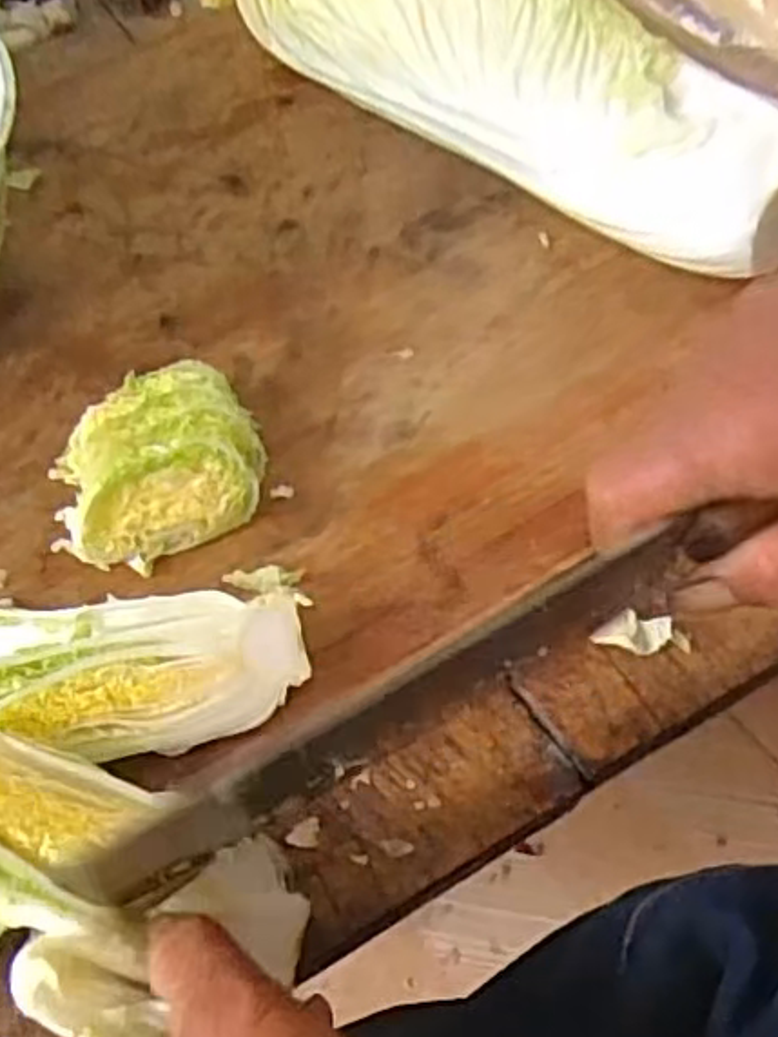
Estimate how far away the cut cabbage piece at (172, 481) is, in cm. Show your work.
Edges: (51, 468), (268, 468)
Actual span ~ 8.2 cm
Apparent span = 268 - 51 = 217 px
Focal length ~ 1080 px
Depth = focal length * actual span / apparent span = 1080 * 8.2 / 217 = 40.8 cm
